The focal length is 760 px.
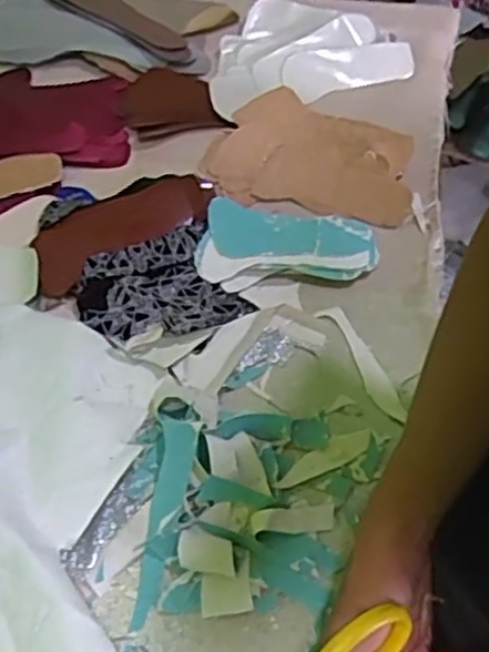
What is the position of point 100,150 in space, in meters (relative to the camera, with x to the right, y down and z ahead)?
(-0.164, -0.200, 0.871)

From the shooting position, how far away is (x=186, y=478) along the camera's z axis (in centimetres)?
62.7

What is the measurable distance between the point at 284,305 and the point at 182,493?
21.5cm

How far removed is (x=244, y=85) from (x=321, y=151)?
16.4cm

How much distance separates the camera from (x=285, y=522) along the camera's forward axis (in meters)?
0.611

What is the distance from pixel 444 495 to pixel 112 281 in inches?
15.94

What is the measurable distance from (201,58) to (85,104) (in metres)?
0.161

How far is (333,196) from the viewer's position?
2.705 feet

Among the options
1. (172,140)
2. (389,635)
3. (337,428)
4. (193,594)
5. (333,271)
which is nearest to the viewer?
(389,635)

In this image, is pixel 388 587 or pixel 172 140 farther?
pixel 172 140

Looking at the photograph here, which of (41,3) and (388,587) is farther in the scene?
(41,3)

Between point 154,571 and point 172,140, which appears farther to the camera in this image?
point 172,140

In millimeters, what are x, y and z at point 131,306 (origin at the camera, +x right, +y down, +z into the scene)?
(-109, -19, 736)

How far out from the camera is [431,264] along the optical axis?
772 millimetres

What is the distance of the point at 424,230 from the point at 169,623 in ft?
1.526

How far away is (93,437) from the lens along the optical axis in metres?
0.660

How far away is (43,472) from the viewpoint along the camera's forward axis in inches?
24.98

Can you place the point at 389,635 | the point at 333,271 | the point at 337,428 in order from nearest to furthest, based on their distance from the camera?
the point at 389,635, the point at 337,428, the point at 333,271

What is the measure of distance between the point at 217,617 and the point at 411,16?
806 mm

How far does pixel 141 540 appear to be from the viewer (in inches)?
23.54

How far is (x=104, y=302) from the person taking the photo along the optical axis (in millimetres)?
736

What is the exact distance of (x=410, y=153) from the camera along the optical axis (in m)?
0.828

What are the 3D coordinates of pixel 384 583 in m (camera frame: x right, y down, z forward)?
(0.081, 0.149, 0.437)
